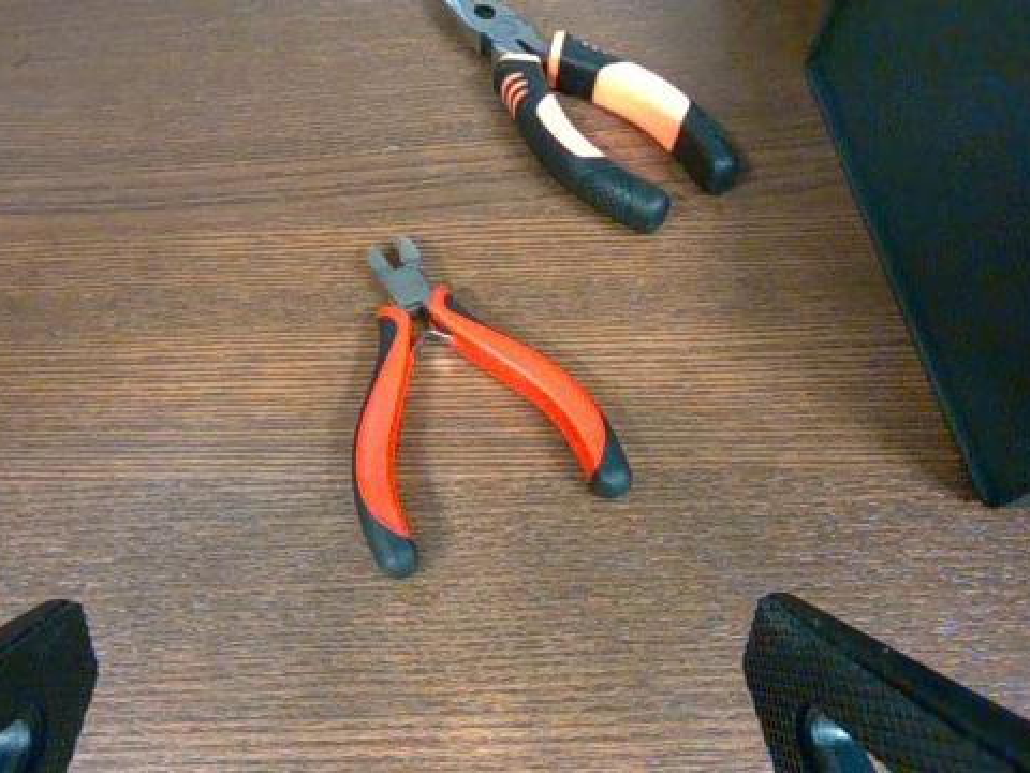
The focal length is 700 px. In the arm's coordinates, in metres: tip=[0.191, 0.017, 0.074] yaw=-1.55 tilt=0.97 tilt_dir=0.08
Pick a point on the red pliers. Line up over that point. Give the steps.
Red pliers: pixel (516, 363)
Going straight down, the gripper lands at: (447, 698)
Gap right in the picture ≈ 0.021 m
Gap up in the picture ≈ 0.089 m
Picture right, in the arm's axes = (cos(yaw), sin(yaw)) = (cos(-1.55), sin(-1.55)) = (0.021, -1.000)
Picture up, in the arm's axes = (-sin(yaw), cos(yaw)) = (1.000, 0.021)
Move = gap right · picture right + gap up · picture up = 0.021 · (0.021, -1.000) + 0.089 · (1.000, 0.021) = (0.089, -0.019) m
New position = tip + move = (0.191, 0.017) + (0.089, -0.019) = (0.280, -0.002) m
Length of the move = √(0.089² + (-0.019)²) = 0.091 m
Lined up already (within 0.02 m)? 0.091 ≥ 0.02, so no
